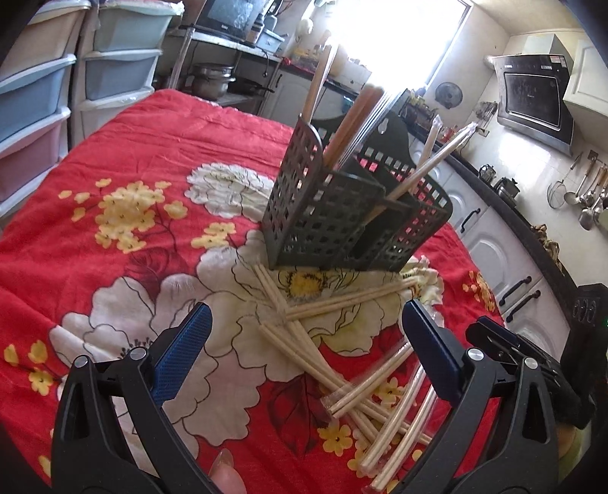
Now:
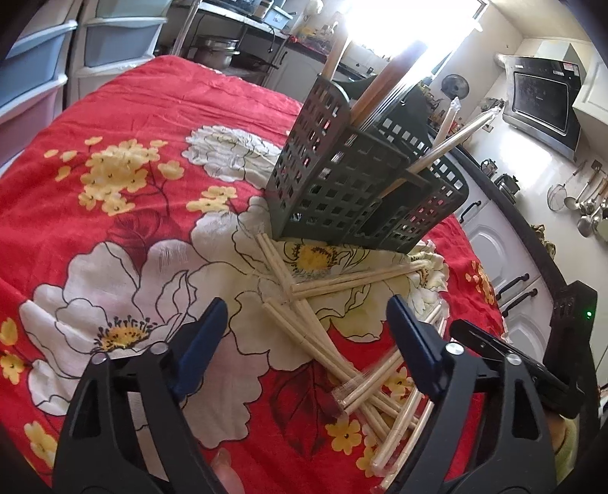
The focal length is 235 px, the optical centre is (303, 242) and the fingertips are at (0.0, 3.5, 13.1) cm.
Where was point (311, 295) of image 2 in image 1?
[302, 316]
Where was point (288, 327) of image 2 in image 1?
[281, 345]
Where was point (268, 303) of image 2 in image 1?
[264, 325]
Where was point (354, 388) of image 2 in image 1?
[342, 396]
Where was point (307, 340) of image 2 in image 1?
[299, 355]
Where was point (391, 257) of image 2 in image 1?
[381, 277]
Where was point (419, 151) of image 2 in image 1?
[403, 173]
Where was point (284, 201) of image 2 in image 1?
[276, 235]
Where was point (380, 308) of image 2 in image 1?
[371, 325]
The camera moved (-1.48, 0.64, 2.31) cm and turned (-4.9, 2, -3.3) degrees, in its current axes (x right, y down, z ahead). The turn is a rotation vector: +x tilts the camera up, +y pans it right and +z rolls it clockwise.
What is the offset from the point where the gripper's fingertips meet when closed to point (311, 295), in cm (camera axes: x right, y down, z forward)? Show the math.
Match in image 1: (302, 316)
Lens distortion: small
With the camera's turn undone = (302, 316) rotated by (4.9, -2, 3.3) degrees = (290, 294)
Disparity in x = 290 - 311 = -21 px
Pixels from centre = 290 - 303 = -13 px
Depth = (focal length × move right - pixels from centre × move ahead) / disparity = (235 × (-1.48) - (-13) × 2.31) / (-21) = (-347.8 - (-30.03)) / (-21) = -317.77 / (-21) = 15.1 cm
Right of the camera = (x - centre x) × depth / focal length = (311 - 303) × 15.1 / 235 = 0.5 cm
Down from the camera = (y - centre y) × depth / focal length = (295 - 242) × 15.1 / 235 = 3.4 cm
Offset = (right, down, depth) - fingertips = (0.5, 3.4, 15.1) - (0.0, 3.5, 13.1) = (0.5, -0.1, 2.0) cm
Between the fingers? no
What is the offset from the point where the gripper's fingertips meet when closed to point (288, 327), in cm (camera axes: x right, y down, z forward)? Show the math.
Match in image 1: (281, 345)
Lens distortion: small
With the camera's turn undone = (281, 345) rotated by (4.9, -2, 3.3) degrees = (268, 321)
Disparity in x = 268 - 288 = -20 px
Pixels from centre = 268 - 303 = -35 px
Depth = (focal length × move right - pixels from centre × move ahead) / disparity = (235 × (-1.48) - (-35) × 2.31) / (-20) = (-347.8 - (-80.85)) / (-20) = -266.95 / (-20) = 13.3 cm
Right of the camera ≈ -0.9 cm
Down from the camera ≈ 5.1 cm
Offset = (right, down, depth) - fingertips = (-0.9, 5.1, 13.3) - (0.0, 3.5, 13.1) = (-0.9, 1.6, 0.2) cm
Between the fingers? maybe
